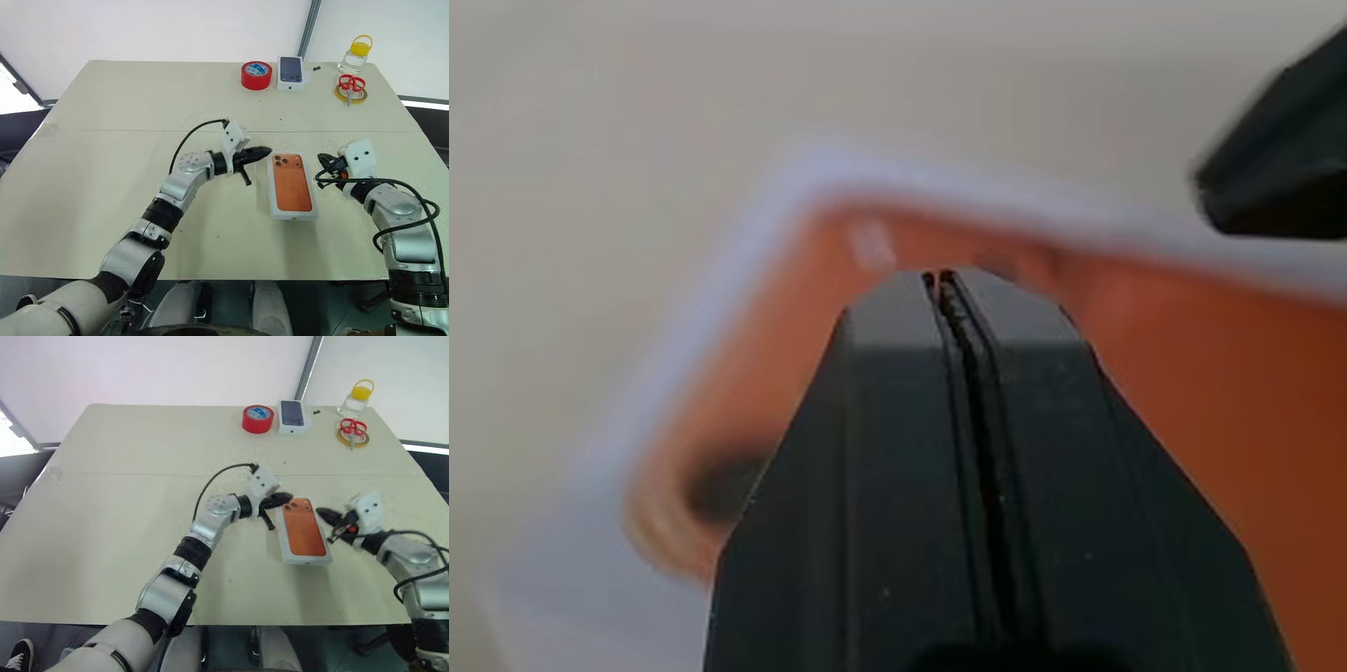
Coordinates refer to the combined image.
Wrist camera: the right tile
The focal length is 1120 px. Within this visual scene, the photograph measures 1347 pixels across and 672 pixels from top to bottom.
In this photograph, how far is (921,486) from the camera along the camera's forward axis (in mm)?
67

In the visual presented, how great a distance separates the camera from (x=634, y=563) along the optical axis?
13.7 centimetres

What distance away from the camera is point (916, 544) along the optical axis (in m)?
0.065

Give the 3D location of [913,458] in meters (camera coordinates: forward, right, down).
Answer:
(0.069, 0.001, 0.007)

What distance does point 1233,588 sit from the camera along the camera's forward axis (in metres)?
0.065

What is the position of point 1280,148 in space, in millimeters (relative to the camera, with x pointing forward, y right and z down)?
(149, 51, -25)

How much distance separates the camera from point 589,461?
0.482ft

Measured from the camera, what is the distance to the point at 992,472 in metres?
0.069

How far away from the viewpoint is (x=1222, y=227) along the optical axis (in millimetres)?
155

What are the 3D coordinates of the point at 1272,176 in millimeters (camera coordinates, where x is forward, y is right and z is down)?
(149, 49, -21)

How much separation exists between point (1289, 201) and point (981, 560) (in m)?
0.101

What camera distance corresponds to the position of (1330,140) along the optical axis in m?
0.144

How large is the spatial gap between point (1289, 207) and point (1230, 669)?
10.1cm

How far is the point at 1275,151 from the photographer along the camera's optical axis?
0.149 metres
